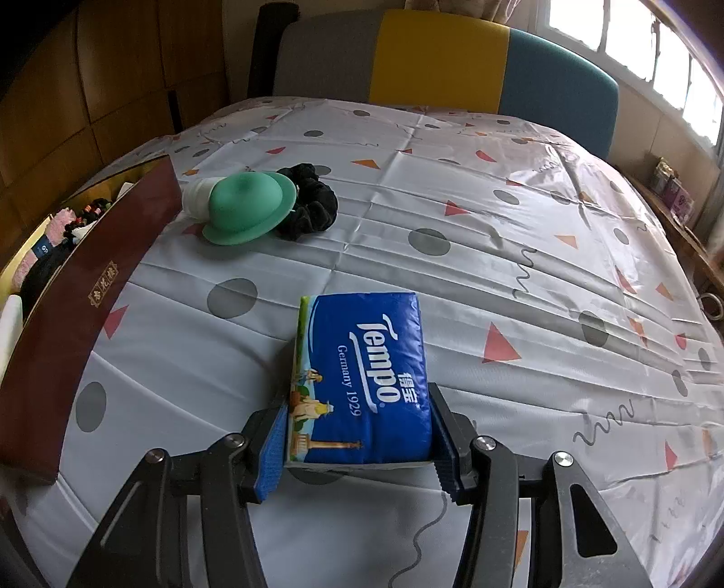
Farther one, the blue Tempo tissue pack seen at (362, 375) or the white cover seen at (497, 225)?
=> The white cover.
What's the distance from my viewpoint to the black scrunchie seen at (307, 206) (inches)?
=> 6.9 inches.
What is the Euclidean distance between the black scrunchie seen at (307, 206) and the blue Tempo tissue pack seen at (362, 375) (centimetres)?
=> 12.7 centimetres.
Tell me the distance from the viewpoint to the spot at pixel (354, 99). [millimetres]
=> 667 millimetres.
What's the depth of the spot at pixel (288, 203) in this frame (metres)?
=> 0.174 metres.
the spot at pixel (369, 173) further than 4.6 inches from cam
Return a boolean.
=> True
